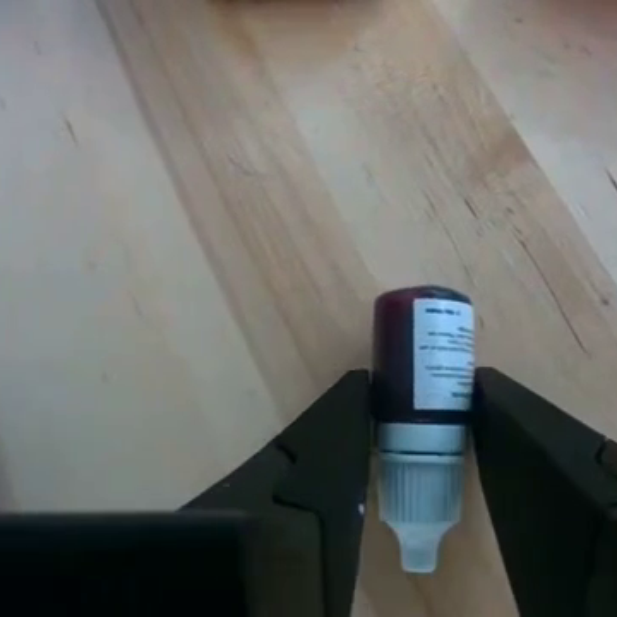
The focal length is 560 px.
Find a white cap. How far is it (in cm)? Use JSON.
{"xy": [419, 477], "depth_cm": 9.5}
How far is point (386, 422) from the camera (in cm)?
9.8
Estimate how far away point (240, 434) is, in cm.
11.4
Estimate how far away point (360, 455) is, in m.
0.083
